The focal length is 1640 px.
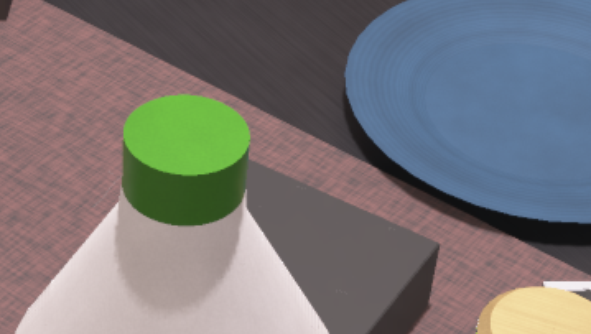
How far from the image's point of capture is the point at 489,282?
0.810m

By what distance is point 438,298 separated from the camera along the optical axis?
798mm

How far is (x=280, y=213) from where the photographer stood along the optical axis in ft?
2.536

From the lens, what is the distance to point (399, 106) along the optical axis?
89.5 cm

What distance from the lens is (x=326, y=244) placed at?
75.9cm

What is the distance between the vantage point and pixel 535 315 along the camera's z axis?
0.604 metres
